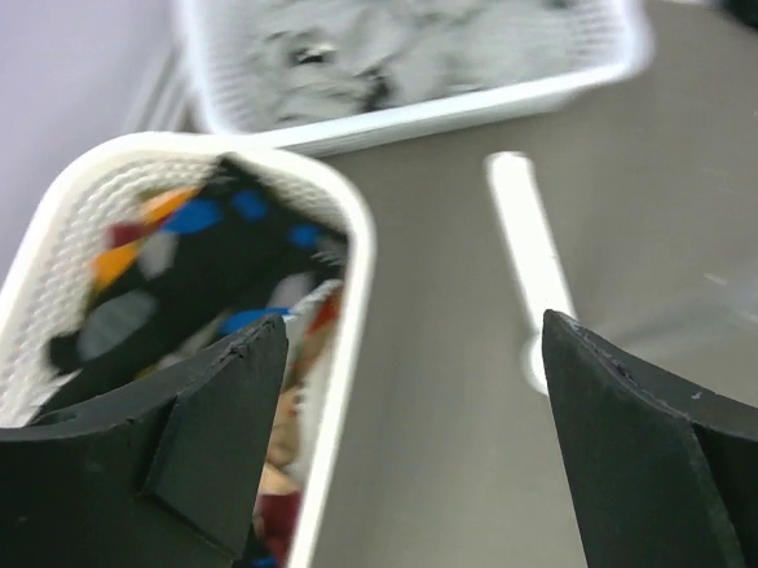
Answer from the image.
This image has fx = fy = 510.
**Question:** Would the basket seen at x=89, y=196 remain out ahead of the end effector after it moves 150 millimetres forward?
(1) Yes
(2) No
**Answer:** (1)

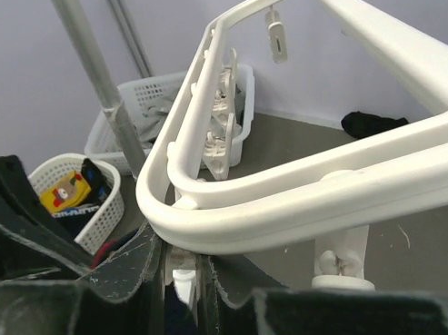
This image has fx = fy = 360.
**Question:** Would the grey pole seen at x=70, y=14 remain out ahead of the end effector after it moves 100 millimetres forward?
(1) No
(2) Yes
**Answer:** (2)

